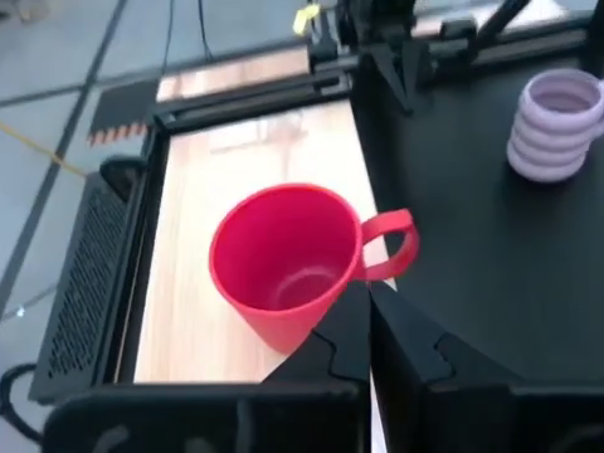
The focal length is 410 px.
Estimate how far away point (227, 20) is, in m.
2.669
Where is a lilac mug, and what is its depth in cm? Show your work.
Pixel: (571, 105)
Opposite edges: (553, 182), (581, 72)
Size in pixels = sqrt((581 - 553)^2 + (182 - 72)^2) = 114 px
Physical size ≈ 12.5 cm
Distance from the camera = focal length * physical size / size in pixels = 410 * 12.5 / 114 = 45.0 cm
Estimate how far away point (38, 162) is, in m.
2.065
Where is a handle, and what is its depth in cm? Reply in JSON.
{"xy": [395, 220], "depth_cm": 22.9}
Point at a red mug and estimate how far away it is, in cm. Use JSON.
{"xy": [292, 234], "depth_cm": 27.0}
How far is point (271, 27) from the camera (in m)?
2.525
